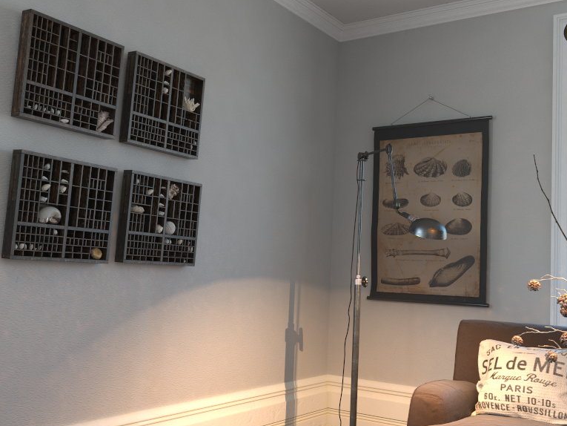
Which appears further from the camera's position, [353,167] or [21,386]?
[353,167]

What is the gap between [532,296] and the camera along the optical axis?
372 cm

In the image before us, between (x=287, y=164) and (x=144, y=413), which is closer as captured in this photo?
(x=144, y=413)

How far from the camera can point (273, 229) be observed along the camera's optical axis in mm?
3937

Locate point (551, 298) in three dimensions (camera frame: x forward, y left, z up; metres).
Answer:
(3.63, -1.48, -0.47)

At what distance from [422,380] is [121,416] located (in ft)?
6.34

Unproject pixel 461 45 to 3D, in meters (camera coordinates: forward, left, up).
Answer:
(4.12, -1.11, 1.04)

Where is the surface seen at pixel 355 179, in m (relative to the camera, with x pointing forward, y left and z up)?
(4.45, -0.49, 0.23)

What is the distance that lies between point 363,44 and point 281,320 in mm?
1967

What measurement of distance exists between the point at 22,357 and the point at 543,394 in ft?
7.11

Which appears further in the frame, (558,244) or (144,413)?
(558,244)

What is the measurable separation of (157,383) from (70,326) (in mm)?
600

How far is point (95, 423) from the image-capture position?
2.82 m

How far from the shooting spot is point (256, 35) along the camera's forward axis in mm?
3834

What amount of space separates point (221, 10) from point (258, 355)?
1.94m

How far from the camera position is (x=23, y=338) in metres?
2.55

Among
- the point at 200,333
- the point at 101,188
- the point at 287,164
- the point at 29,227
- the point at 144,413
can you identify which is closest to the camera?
the point at 29,227

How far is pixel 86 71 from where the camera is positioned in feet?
8.98

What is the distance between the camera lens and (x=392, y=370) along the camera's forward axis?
416cm

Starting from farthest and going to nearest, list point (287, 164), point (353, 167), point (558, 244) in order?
point (353, 167) → point (287, 164) → point (558, 244)

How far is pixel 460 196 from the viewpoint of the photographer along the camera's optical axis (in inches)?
157

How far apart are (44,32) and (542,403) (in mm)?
2568

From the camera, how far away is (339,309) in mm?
4420
